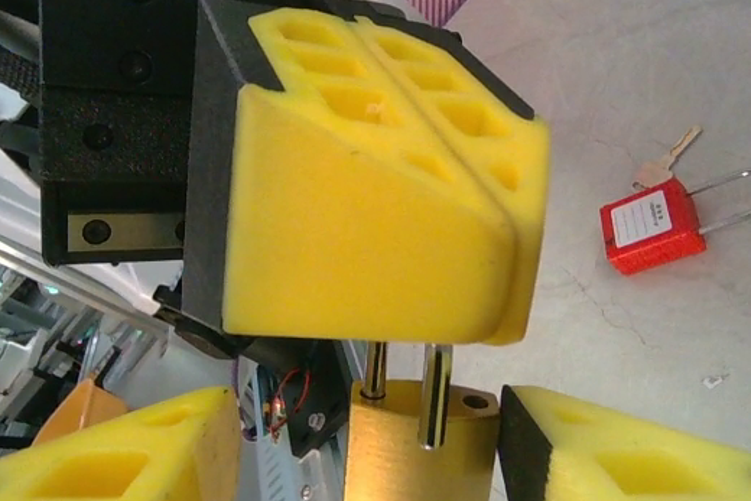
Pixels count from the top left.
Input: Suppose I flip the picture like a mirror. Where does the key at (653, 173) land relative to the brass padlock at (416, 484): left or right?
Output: left
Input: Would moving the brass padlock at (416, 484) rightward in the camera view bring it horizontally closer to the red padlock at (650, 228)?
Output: yes
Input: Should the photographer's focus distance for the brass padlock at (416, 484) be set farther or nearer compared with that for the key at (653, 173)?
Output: nearer
